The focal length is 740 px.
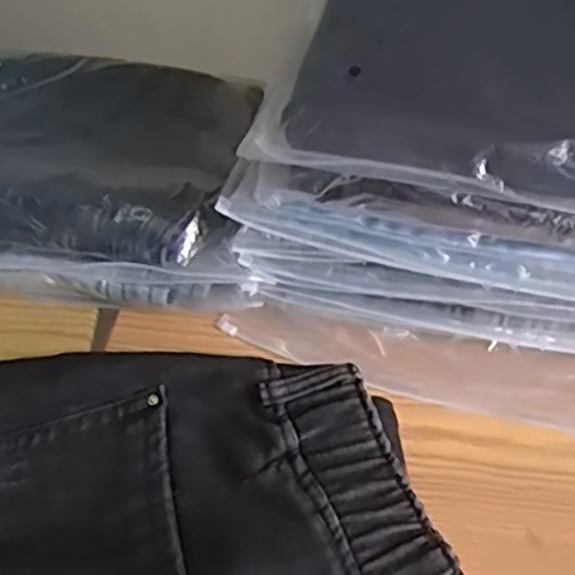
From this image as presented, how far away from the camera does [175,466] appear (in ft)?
1.386

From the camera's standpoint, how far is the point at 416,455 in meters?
0.502

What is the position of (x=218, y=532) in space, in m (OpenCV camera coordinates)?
(-0.036, 0.130, 0.387)

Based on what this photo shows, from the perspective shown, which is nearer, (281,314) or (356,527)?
(356,527)

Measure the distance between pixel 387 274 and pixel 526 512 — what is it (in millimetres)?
186

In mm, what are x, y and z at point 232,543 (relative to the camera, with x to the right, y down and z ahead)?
(-28, 134, 381)

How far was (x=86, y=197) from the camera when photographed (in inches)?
21.56

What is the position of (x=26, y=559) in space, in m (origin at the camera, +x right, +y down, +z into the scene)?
(-0.139, 0.145, 0.392)

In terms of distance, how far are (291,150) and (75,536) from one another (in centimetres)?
24.9

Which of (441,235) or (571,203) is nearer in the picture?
(571,203)

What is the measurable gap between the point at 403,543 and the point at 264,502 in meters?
0.077

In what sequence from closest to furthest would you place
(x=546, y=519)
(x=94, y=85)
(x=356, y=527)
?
(x=356, y=527), (x=546, y=519), (x=94, y=85)

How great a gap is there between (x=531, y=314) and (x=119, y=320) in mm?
309

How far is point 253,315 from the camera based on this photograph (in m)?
0.577

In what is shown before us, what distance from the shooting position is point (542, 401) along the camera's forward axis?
539 millimetres

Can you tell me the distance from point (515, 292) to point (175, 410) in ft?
0.794

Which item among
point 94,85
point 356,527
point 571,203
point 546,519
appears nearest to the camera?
point 356,527

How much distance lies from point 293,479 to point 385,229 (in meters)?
0.180

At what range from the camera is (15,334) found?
0.571 meters

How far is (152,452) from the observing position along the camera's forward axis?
0.437 meters

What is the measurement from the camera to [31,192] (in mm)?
561

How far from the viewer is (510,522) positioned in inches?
18.70

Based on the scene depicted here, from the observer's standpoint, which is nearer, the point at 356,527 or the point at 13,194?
the point at 356,527
